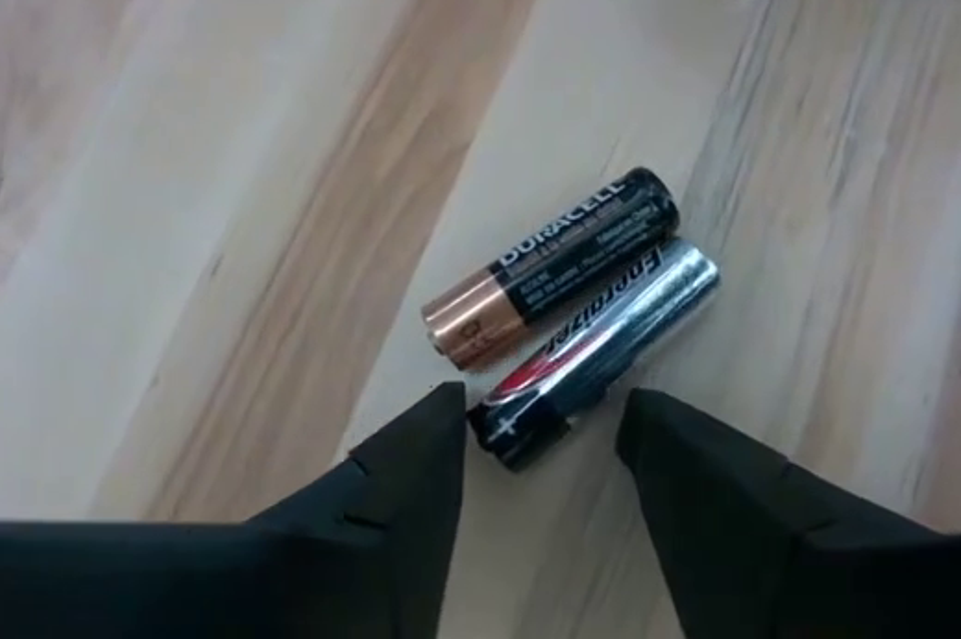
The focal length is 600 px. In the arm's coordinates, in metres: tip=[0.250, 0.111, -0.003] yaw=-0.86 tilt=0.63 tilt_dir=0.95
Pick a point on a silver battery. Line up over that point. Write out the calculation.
Silver battery: pixel (510, 427)
Where the gripper would land: (552, 416)
Offset right in the image ≈ -0.006 m
Offset up in the image ≈ -0.003 m
Image right, in the arm's axes = (cos(yaw), sin(yaw)) = (cos(-0.86), sin(-0.86)) = (0.652, -0.758)
Image up, in the arm's axes = (-sin(yaw), cos(yaw)) = (0.758, 0.652)
Move = offset right × image right + offset up × image up = -0.006 × (0.652, -0.758) + (-0.003) × (0.758, 0.652) = (-0.006, 0.003) m
New position = tip + move = (0.250, 0.111) + (-0.006, 0.003) = (0.244, 0.114) m
Length of the move = √((-0.006)² + 0.003²) = 0.007 m
Lined up before moving (within 0.02 m)? 0.007 < 0.02, so yes
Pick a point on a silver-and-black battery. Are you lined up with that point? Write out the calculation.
Silver-and-black battery: pixel (594, 346)
Where the gripper would land: (552, 416)
Offset right in the image ≈ 0.008 m
Offset up in the image ≈ 0.011 m
Image right, in the arm's axes = (cos(yaw), sin(yaw)) = (cos(-0.86), sin(-0.86)) = (0.652, -0.758)
Image up, in the arm's axes = (-sin(yaw), cos(yaw)) = (0.758, 0.652)
Move = offset right × image right + offset up × image up = 0.008 × (0.652, -0.758) + 0.011 × (0.758, 0.652) = (0.014, 0.001) m
New position = tip + move = (0.250, 0.111) + (0.014, 0.001) = (0.264, 0.112) m
Length of the move = √(0.014² + 0.001²) = 0.014 m
Lined up (within 0.02 m)? 0.014 < 0.02, so yes
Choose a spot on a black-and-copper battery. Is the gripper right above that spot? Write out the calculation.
Black-and-copper battery: pixel (547, 272)
Where the gripper would land: (552, 416)
Offset right in the image ≈ 0.000 m
Offset up in the image ≈ 0.023 m
Image right, in the arm's axes = (cos(yaw), sin(yaw)) = (cos(-0.86), sin(-0.86)) = (0.652, -0.758)
Image up, in the arm's axes = (-sin(yaw), cos(yaw)) = (0.758, 0.652)
Move = offset right × image right + offset up × image up = 0.000 × (0.652, -0.758) + 0.023 × (0.758, 0.652) = (0.017, 0.015) m
New position = tip + move = (0.250, 0.111) + (0.017, 0.015) = (0.267, 0.126) m
Length of the move = √(0.017² + 0.015²) = 0.023 m
Lined up (within 0.02 m)? 0.023 ≥ 0.02, so no
